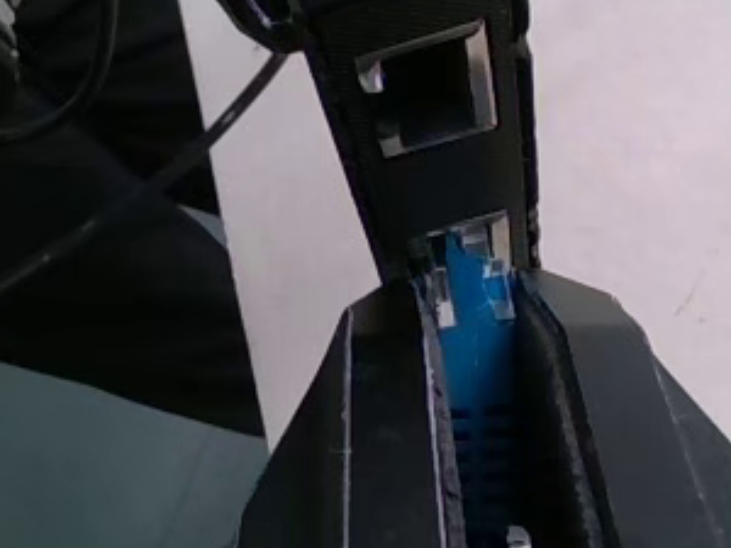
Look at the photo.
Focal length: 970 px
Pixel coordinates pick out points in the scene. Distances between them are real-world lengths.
What is the Euclidean distance between the spot at pixel (473, 210) and the spot at pixel (395, 198)? Use a full sentence.

The segment joining the spot at pixel (473, 210) and the spot at pixel (395, 198) has a length of 0.3 in.

closest to cam between the spot at pixel (642, 47) and the spot at pixel (393, 149)? Use a full sentence.

Out of the spot at pixel (642, 47) and the spot at pixel (393, 149), closest to the camera is the spot at pixel (393, 149).

Is it the spot at pixel (473, 210) or the spot at pixel (724, 122) that's closer to the camera? Use a full sentence.

Comparing how far the spot at pixel (473, 210) and the spot at pixel (724, 122) are from the camera, the nearer is the spot at pixel (473, 210).

